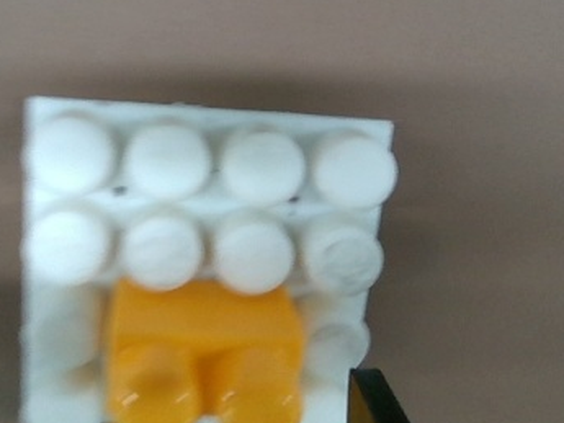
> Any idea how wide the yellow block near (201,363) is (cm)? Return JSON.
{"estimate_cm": 6.2}
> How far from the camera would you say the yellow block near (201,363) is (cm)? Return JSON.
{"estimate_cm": 19.9}
